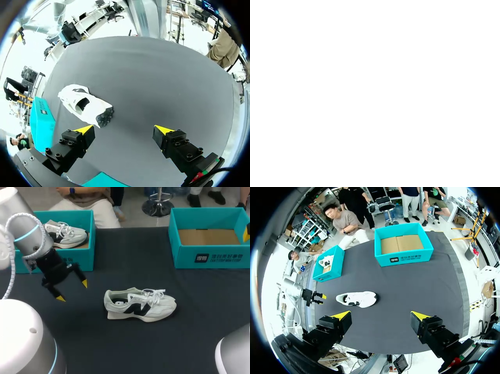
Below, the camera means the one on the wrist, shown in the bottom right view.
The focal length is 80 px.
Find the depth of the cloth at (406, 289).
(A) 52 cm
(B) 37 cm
(A)
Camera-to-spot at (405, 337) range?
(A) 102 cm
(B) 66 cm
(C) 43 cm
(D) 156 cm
(C)
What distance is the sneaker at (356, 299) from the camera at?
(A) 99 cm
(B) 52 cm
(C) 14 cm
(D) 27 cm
(B)
